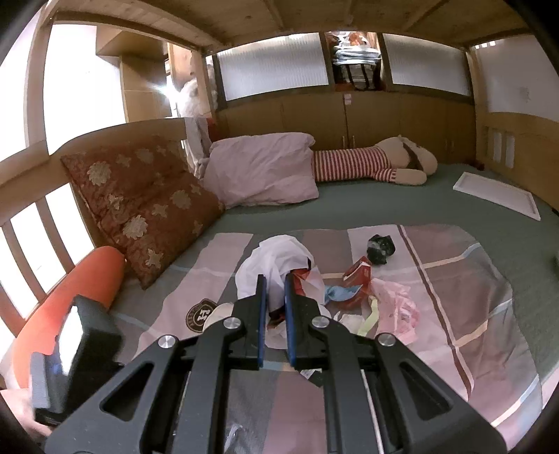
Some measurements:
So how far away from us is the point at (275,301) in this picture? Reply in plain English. Roughly 11.3 cm.
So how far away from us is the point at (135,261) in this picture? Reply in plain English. Roughly 46.8 cm.
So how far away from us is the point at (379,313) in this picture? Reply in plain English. Roughly 29.9 cm.
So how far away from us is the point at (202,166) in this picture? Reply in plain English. Roughly 101.5 cm.
